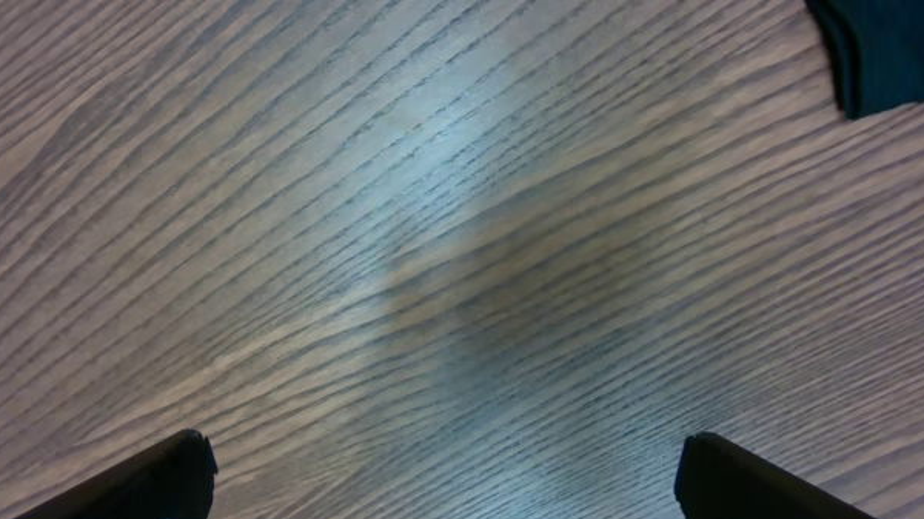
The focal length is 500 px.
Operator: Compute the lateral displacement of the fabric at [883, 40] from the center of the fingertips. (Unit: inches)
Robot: Relative to the jaws, the side-to-side position of the fabric at [883, 40] is 5.9 in to the right.
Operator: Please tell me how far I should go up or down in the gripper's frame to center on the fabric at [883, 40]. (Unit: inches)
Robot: The up/down move of the end effector in its own frame that lines it up with the fabric at [883, 40] is 2.9 in up.
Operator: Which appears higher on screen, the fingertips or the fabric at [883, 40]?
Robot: In the picture, the fabric at [883, 40] appears higher than the fingertips.
